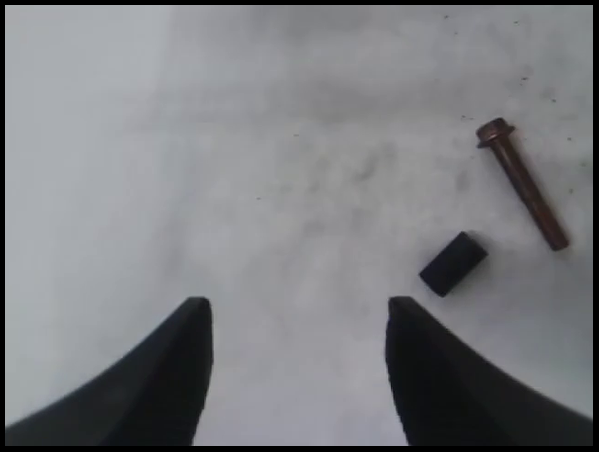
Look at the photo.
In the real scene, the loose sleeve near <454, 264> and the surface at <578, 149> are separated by 86 millimetres, point to point.
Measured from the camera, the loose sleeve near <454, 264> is 238 millimetres away.
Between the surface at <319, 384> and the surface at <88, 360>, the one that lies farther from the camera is the surface at <88, 360>.
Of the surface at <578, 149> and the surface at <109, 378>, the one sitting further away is the surface at <578, 149>.
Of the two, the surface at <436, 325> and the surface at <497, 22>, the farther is the surface at <497, 22>.
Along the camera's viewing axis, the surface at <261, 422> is 286 millimetres out.
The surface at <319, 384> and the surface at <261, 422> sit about 47 millimetres from each other.
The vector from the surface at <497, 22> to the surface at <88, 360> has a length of 357 millimetres.
